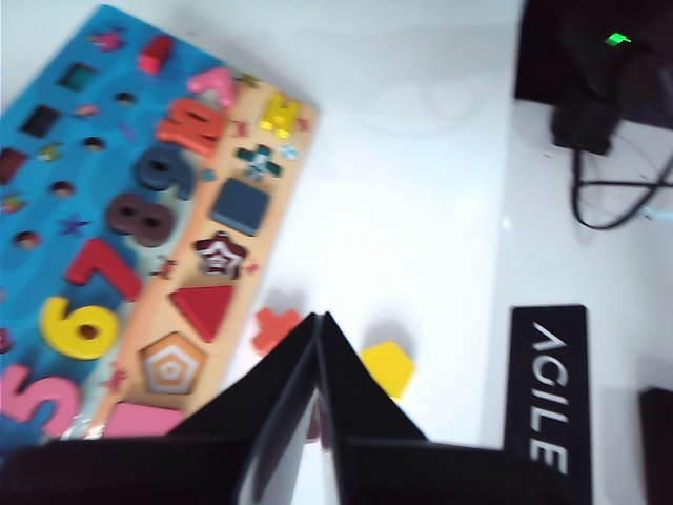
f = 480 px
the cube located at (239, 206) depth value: 45 cm
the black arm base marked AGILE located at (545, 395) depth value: 47 cm
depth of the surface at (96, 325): 35 cm
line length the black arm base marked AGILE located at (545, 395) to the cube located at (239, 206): 35 cm
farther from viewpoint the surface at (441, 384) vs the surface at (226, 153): The surface at (226, 153)
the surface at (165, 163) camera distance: 44 cm
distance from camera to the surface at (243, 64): 60 cm
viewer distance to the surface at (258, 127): 51 cm
